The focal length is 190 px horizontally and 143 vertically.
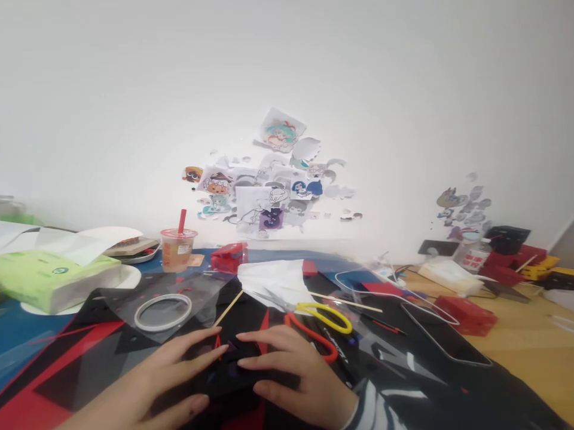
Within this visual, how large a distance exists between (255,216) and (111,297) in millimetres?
447

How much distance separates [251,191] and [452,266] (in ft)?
2.80

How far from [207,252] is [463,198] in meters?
1.05

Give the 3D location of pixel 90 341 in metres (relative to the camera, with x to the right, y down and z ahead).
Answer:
(-0.283, 0.244, 0.244)

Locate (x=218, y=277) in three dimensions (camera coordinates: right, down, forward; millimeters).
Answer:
(-171, 208, 459)

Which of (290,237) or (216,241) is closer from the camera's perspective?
(216,241)

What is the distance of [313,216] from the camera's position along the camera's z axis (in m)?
0.72

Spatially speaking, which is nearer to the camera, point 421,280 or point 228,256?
point 228,256

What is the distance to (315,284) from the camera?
48.4 cm

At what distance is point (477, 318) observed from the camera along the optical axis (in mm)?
499

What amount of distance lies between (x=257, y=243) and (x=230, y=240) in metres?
0.11

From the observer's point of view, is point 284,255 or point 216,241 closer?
point 216,241

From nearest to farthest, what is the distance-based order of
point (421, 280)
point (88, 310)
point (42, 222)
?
point (88, 310), point (42, 222), point (421, 280)

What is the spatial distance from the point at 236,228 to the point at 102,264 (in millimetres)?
383

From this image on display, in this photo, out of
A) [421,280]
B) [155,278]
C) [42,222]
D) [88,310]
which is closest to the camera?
[88,310]

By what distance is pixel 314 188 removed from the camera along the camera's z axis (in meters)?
0.67

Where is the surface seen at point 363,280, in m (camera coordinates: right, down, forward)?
(0.222, 0.258, 0.603)

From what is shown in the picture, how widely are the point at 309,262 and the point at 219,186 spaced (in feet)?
1.43

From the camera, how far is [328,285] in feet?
1.58

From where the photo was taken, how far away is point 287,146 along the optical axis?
60.2 cm

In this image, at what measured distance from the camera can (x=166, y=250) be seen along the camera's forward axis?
0.44m

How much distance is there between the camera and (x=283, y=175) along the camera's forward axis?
635mm

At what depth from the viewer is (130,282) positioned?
37.1 cm
